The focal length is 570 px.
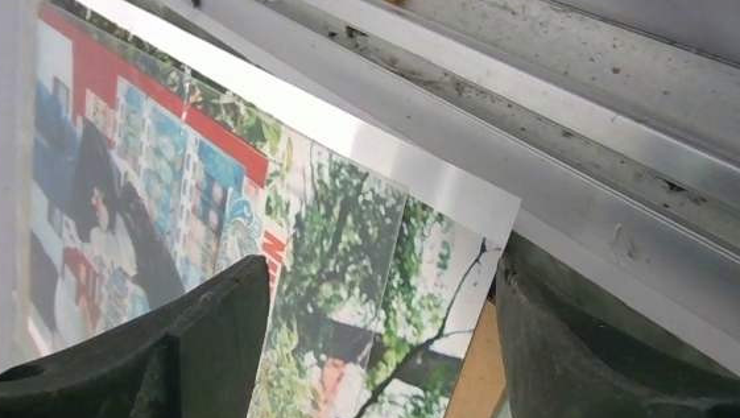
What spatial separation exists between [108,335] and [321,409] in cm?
12.9

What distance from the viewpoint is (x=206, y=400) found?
104mm

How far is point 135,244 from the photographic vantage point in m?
0.323

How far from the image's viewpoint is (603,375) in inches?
2.87

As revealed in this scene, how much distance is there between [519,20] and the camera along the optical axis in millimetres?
192

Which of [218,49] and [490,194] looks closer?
[490,194]

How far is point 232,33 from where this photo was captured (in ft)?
0.822

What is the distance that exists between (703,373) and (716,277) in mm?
65

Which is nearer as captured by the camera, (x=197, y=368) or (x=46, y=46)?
(x=197, y=368)

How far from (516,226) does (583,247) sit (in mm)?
19

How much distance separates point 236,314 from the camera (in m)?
0.122

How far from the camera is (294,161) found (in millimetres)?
212

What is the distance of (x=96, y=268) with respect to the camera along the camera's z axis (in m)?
0.370

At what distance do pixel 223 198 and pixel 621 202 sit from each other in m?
0.168

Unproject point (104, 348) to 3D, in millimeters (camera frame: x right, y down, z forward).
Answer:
(-40, 21, 89)

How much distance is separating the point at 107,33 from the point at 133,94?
0.048 m

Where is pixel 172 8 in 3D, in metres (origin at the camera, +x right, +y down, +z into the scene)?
(-0.097, -0.098, 0.283)

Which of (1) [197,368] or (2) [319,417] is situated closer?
(1) [197,368]

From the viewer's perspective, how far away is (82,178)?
37.7cm

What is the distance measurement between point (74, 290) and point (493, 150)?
13.53 inches

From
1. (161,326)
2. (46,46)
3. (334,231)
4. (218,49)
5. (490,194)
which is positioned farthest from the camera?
(46,46)

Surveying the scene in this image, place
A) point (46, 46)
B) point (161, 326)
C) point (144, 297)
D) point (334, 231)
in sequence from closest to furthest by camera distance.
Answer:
point (161, 326) → point (334, 231) → point (144, 297) → point (46, 46)

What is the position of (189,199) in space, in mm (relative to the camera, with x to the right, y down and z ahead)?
(-85, -4, 274)
